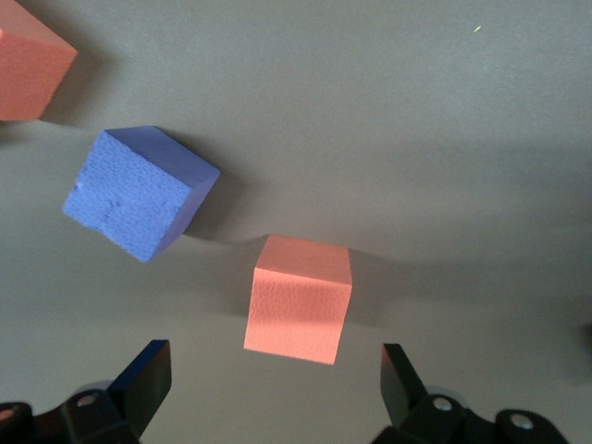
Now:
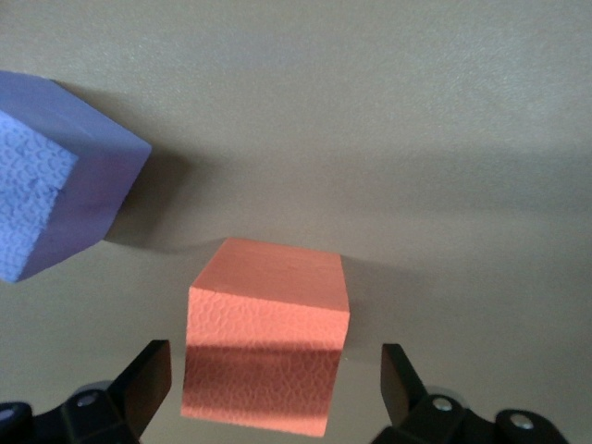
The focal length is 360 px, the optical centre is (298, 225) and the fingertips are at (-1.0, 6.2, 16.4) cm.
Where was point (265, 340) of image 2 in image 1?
[299, 301]
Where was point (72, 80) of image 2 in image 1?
[168, 126]
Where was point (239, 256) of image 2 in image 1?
[280, 248]
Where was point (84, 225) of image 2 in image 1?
[180, 226]
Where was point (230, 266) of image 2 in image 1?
[276, 254]
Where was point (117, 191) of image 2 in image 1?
[198, 202]
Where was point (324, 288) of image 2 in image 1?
[336, 270]
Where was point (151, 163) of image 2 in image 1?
[218, 182]
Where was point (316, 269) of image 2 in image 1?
[331, 257]
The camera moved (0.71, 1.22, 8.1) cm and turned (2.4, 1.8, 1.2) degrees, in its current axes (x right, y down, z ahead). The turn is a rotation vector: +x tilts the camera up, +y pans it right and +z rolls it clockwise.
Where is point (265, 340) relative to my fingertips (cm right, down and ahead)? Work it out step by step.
Same point in image 1: (299, 301)
Lens distortion: small
Corrected for the turn = (299, 301) rotated by (-2.4, -1.8, -1.2) degrees = (289, 317)
Disparity in x = 289 - 265 = 24 px
Pixels from centre = 289 - 298 = -9 px
Depth = (focal length · move right - pixels from centre · move ahead) / disparity = (360 · 0.71 - (-9) · 8.1) / 24 = (255.6 - (-72.9)) / 24 = 328.5 / 24 = 13.7 cm
Right of the camera = (x - centre x) · depth / focal length = (265 - 298) · 13.7 / 360 = -1.3 cm
Down from the camera = (y - centre y) · depth / focal length = (340 - 225) · 13.7 / 360 = 4.4 cm
Offset = (right, down, depth) - fingertips = (-1.3, 4.4, 13.7) - (-1.0, 6.2, 16.4) = (-0.3, -1.8, -2.7) cm
Between the fingers? no
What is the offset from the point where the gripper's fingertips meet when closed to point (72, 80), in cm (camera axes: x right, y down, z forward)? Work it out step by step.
Same point in image 1: (168, 126)
Lens distortion: small
Corrected for the turn = (168, 126) rotated by (-2.4, -1.8, -1.2) degrees = (155, 144)
Disparity in x = 155 - 72 = 83 px
Pixels from centre = 155 - 298 = -143 px
Depth = (focal length · move right - pixels from centre · move ahead) / disparity = (360 · 0.71 - (-143) · 8.1) / 83 = (255.6 - (-1158.3)) / 83 = 1413.9 / 83 = 17.0 cm
Right of the camera ≈ -10.8 cm
Down from the camera ≈ -7.0 cm
Offset = (right, down, depth) - fingertips = (-10.8, -7.0, 17.0) - (-1.0, 6.2, 16.4) = (-9.8, -13.2, 0.6) cm
Between the fingers? no
